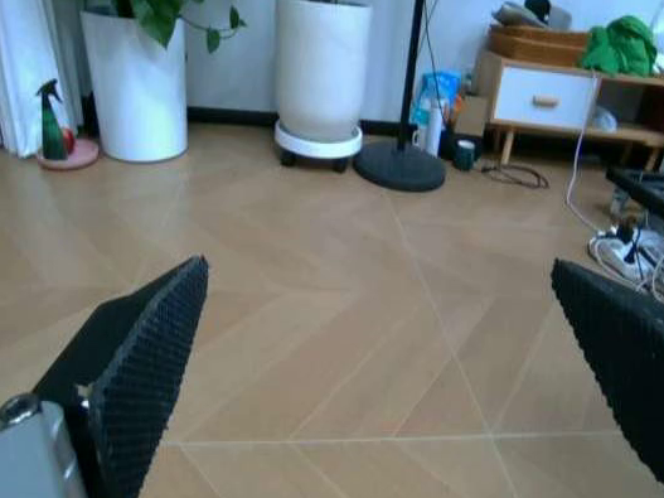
point (589, 493) camera depth:
0.76 m
point-to-point distance point (339, 68)–point (150, 131):
0.79 m
range point (589, 493) to point (616, 85):
2.13 m
z offset point (150, 131) from point (281, 446):
0.90 m
